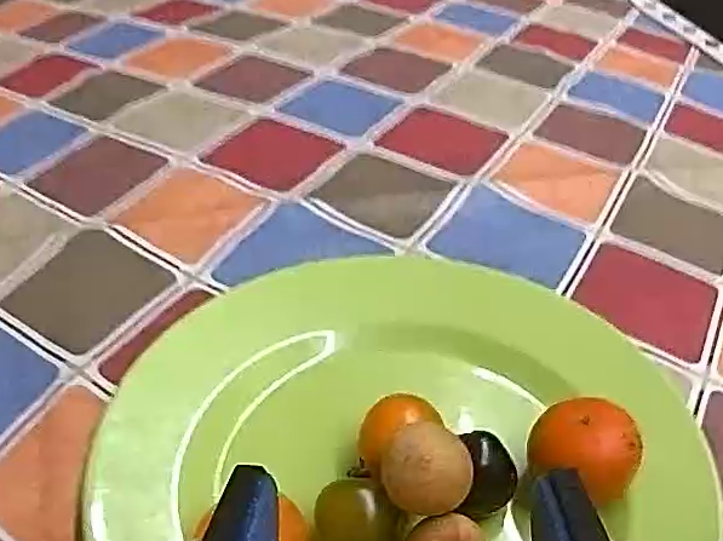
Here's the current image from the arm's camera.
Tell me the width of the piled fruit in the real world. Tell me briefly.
Approximately 0.028 m.

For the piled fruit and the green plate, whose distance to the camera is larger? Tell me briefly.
the green plate

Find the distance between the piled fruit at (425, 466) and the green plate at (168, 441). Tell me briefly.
They're about 0.095 m apart.

